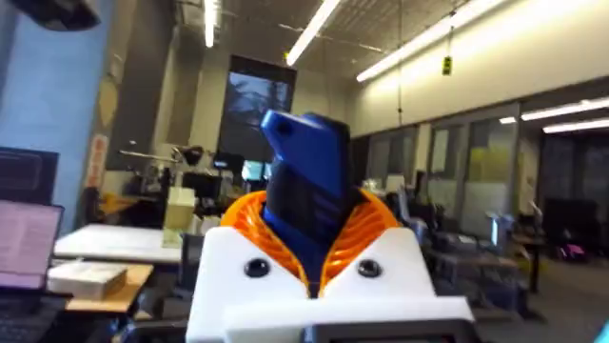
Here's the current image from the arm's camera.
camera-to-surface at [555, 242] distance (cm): 485
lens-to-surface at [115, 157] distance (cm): 355
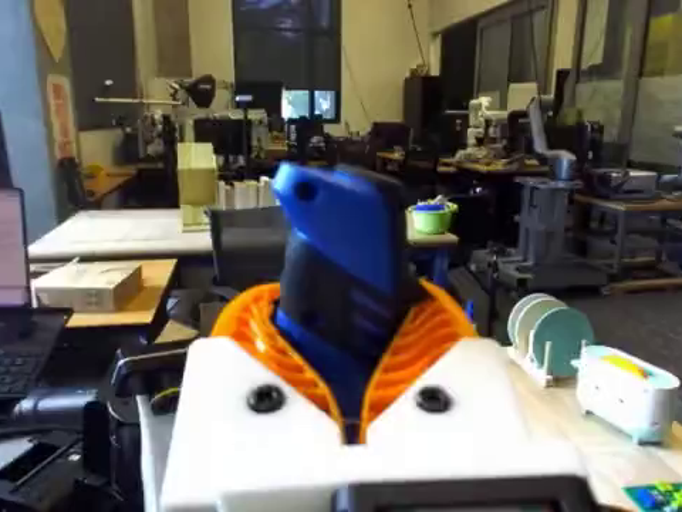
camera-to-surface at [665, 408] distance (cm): 71
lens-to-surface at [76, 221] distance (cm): 238
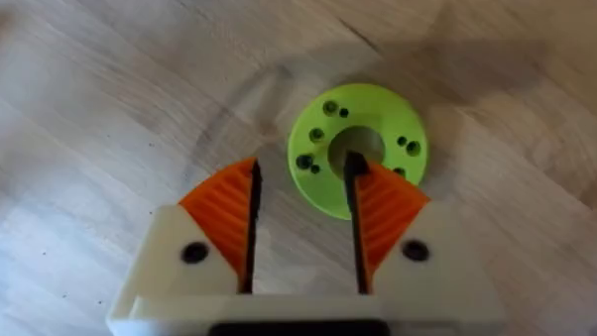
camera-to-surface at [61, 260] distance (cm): 28
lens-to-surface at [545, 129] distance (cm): 24
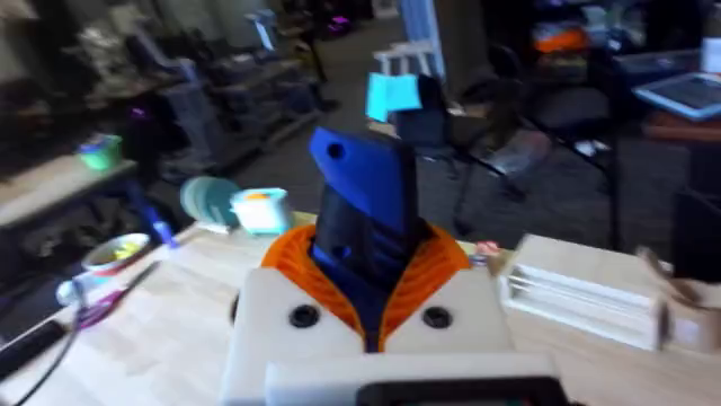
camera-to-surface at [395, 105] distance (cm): 213
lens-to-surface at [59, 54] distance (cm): 426
